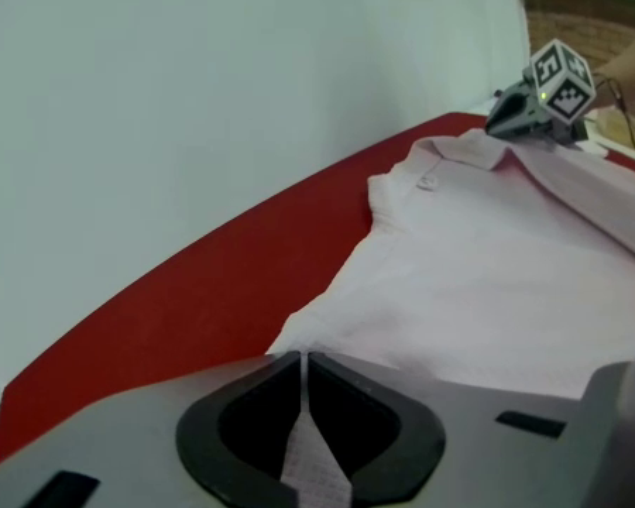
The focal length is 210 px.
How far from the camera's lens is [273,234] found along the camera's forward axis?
224 millimetres

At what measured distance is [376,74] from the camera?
0.320 metres

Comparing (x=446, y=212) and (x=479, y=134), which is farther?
(x=479, y=134)

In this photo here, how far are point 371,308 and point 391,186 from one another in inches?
5.62

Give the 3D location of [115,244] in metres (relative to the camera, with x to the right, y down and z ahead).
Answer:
(-0.232, -0.010, 0.187)

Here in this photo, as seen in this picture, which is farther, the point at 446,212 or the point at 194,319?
the point at 446,212

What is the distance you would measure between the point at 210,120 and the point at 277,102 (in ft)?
0.306

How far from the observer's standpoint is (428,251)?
152mm

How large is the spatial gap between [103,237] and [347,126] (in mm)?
388

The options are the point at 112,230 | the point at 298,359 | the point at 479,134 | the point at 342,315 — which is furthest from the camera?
the point at 479,134

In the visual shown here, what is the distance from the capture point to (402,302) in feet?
0.441

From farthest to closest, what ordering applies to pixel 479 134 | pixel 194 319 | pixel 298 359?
pixel 479 134
pixel 194 319
pixel 298 359

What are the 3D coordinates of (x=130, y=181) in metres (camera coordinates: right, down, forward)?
(-0.201, -0.079, 0.176)

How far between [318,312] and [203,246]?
0.583 feet

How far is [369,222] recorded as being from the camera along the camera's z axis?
20.6 cm

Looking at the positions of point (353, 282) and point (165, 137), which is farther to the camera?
point (165, 137)

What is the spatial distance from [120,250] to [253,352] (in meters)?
0.210

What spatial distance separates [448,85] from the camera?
473 millimetres

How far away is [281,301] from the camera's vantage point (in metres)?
0.157

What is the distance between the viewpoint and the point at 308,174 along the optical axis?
321 millimetres

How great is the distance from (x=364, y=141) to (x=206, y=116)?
27.7 centimetres

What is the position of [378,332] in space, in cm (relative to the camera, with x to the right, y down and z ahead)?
(3.9, 4.9, 12.8)

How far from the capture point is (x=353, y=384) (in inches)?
2.92
